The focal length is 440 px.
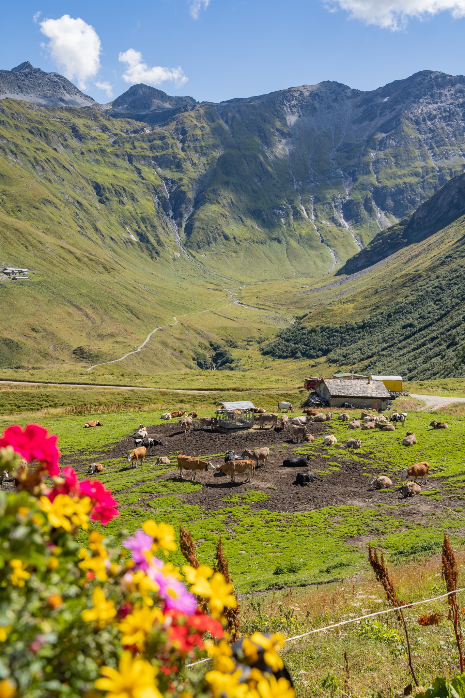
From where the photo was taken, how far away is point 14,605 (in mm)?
1930

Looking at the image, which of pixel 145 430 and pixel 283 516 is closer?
pixel 283 516

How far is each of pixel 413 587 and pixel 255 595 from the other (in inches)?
231

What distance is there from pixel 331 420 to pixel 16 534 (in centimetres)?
5444

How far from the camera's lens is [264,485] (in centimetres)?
3206

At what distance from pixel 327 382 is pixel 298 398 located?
7585mm

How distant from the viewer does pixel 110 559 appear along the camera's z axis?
2900 mm

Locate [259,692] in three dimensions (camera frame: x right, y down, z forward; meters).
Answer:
(0.14, 1.73, 2.20)

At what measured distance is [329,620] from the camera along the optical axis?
12.6 metres

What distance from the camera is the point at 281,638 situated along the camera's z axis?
8.53 feet

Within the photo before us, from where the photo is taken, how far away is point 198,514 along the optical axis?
86.3 ft

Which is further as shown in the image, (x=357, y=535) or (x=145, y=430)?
(x=145, y=430)

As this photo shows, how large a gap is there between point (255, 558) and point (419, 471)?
15.7 meters

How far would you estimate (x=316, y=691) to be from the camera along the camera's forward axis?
8055 mm

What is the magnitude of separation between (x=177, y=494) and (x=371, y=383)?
4790cm

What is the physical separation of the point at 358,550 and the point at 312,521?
4596 mm

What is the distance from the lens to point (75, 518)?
2691mm

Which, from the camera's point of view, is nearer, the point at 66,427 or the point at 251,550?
the point at 251,550

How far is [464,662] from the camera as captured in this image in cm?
722

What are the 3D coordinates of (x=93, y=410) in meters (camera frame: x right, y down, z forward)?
(-20.15, 8.84, 63.06)

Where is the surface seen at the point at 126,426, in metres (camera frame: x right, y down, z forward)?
(-12.32, 9.08, 50.88)

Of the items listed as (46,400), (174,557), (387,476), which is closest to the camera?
(174,557)

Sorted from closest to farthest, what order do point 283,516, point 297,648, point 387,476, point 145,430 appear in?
point 297,648 < point 283,516 < point 387,476 < point 145,430
